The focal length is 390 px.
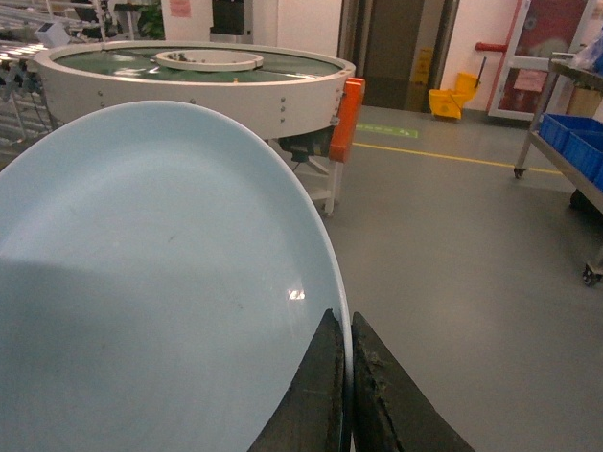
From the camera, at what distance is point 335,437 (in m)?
0.066

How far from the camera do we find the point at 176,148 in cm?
14.5

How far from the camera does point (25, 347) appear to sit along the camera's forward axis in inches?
5.55

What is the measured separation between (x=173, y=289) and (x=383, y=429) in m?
0.091

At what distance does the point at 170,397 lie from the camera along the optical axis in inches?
4.56

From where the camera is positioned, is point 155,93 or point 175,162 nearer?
point 175,162

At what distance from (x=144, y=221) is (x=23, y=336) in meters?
0.061

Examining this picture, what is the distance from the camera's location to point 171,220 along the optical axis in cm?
14.2

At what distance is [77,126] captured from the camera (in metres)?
0.145

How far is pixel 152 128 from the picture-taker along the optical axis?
14.4 centimetres

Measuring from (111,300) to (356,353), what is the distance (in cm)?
9.9

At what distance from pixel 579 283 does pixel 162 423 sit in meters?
2.251

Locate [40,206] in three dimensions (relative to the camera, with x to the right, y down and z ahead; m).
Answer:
(-0.104, -0.008, 0.155)

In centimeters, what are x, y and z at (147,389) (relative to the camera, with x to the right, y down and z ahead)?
(-5.0, 5.2, 12.2)

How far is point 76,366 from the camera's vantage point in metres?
0.135

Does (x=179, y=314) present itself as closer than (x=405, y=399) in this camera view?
No

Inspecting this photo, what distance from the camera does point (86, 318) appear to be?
14.0cm

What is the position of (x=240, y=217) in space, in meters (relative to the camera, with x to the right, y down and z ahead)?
(-0.021, -0.003, 0.128)

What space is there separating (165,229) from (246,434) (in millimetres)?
76

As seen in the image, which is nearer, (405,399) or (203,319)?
(405,399)

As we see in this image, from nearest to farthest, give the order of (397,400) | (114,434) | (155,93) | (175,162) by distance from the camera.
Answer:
(397,400) < (114,434) < (175,162) < (155,93)

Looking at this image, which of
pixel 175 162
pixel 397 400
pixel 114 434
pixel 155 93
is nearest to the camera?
pixel 397 400

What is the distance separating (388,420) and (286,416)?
17mm
